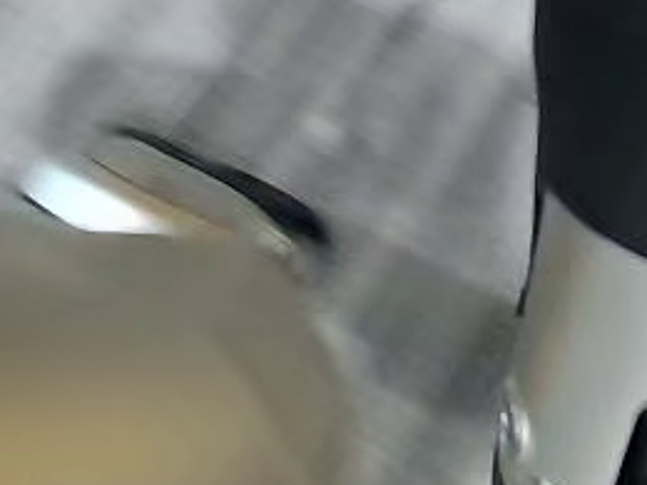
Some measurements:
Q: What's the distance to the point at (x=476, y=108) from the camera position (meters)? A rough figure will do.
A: 0.54 meters
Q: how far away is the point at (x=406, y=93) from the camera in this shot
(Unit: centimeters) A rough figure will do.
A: 54 centimeters
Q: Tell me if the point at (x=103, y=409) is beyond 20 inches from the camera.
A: Nope
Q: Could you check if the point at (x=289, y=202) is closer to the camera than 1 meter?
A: Yep
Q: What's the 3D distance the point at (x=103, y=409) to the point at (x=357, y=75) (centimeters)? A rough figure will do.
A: 39 centimeters
